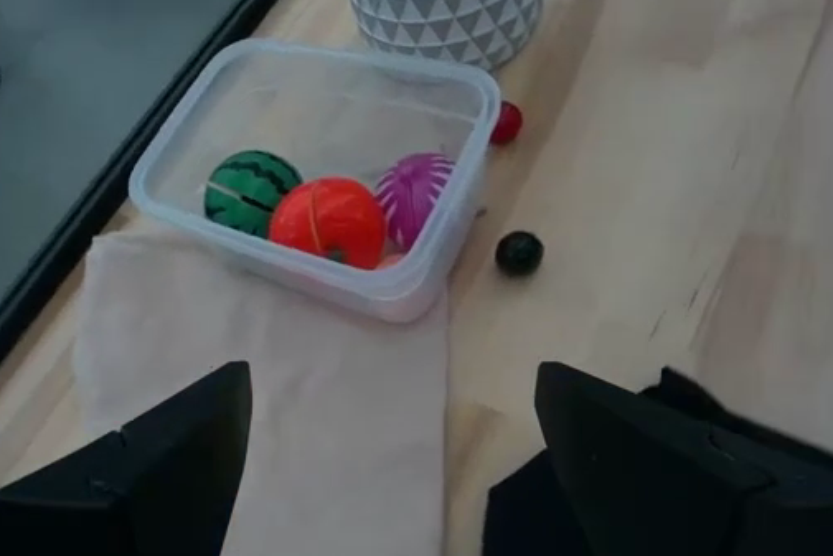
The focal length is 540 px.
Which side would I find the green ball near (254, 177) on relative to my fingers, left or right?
left

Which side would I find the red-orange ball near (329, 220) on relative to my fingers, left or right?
left

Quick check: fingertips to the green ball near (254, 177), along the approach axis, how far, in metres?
0.204 m

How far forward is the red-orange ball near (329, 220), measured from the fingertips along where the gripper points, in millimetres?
162 mm

